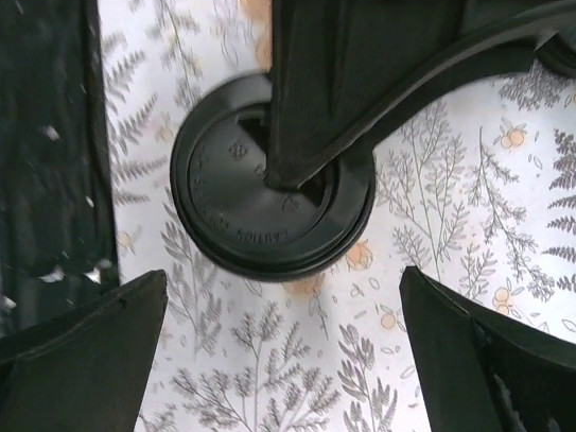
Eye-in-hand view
please estimate depth for point (x=280, y=247) -> 16.5 cm
Give me the depth of the lid seen at (x=226, y=195). -> 16.7 cm
Report the depth value at point (x=6, y=386). -> 6.4 cm
please estimate depth for point (x=320, y=4) -> 14.2 cm
Compare the depth of point (x=541, y=26) and point (x=6, y=3). Which is farther? -> Point (x=6, y=3)
How long would a straight line from point (x=280, y=247) to the lid seen at (x=226, y=195) be? -> 3.0 cm
Depth estimate for point (x=516, y=219), please. -> 27.5 cm
